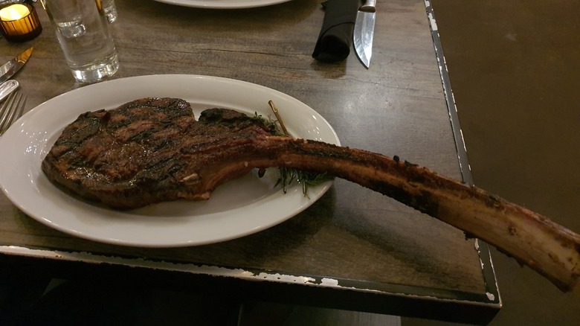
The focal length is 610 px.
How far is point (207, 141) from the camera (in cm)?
60.5
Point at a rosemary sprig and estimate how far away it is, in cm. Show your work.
Pixel: (288, 171)
Edge pixels: (268, 102), (307, 196)
Size in the image = sqrt((307 - 268)^2 + (196 - 102)^2) = 102 px
Actual size: about 10.1 cm
Distance = focal length * actual size / size in the image = 610 * 10.1 / 102 = 60.4 cm
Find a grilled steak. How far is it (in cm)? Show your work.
Pixel: (152, 152)
Edge pixels: (42, 165), (268, 134)
Size in the image = sqrt((268 - 42)^2 + (165 - 134)^2) = 228 px
Actual size: about 22.2 cm
Distance = focal length * actual size / size in the image = 610 * 22.2 / 228 = 59.4 cm
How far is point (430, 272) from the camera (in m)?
0.573
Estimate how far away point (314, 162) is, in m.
0.590
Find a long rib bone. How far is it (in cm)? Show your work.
Pixel: (432, 202)
Edge pixels: (256, 139), (578, 252)
Size in the image = sqrt((578 - 256)^2 + (252 - 139)^2) = 341 px
Actual size: about 29.7 cm
Distance = focal length * actual size / size in the image = 610 * 29.7 / 341 = 53.1 cm
